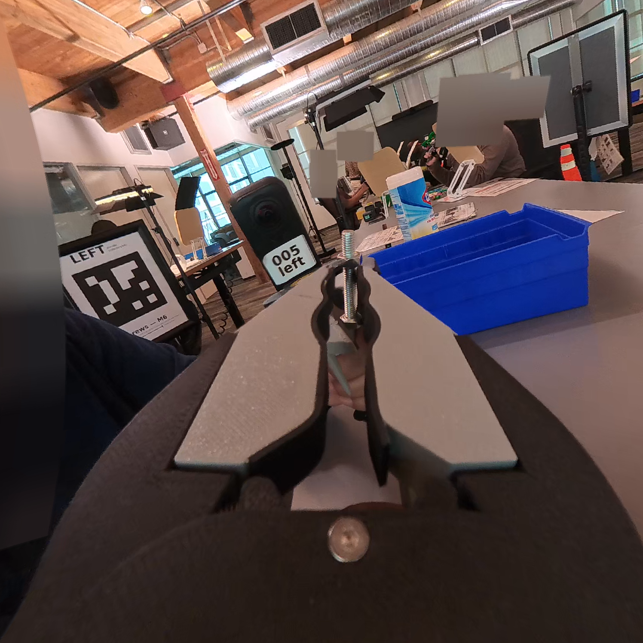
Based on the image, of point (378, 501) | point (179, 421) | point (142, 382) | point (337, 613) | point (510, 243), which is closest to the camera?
point (337, 613)

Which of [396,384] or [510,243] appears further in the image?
[510,243]

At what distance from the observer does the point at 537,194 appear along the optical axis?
3.228 feet

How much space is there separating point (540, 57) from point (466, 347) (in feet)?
4.660

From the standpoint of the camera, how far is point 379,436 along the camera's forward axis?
0.073m

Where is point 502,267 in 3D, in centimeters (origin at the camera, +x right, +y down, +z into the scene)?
(21.4, -6.3, 38.6)

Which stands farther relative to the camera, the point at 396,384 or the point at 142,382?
the point at 142,382

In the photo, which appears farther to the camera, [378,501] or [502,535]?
[378,501]

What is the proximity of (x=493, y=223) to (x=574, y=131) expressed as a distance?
895 millimetres

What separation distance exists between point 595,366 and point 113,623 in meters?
0.386

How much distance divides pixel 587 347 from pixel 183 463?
0.400 meters

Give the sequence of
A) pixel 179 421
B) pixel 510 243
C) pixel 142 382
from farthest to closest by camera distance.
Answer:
1. pixel 510 243
2. pixel 142 382
3. pixel 179 421

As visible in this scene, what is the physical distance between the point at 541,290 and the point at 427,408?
40.5 centimetres

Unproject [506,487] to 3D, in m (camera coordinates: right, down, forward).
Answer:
(0.033, 0.029, 0.060)

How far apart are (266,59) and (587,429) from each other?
496.3 centimetres

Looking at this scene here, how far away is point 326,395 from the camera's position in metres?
0.081

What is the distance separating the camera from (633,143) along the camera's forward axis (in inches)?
174.76

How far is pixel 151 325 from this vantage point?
3.064 ft

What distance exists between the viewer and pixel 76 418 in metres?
0.362

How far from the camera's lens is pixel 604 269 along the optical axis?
453 mm

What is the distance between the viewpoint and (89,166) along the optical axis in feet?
14.717

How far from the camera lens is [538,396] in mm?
307

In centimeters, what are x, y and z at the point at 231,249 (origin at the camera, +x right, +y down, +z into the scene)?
(-70.8, -58.4, 282.0)
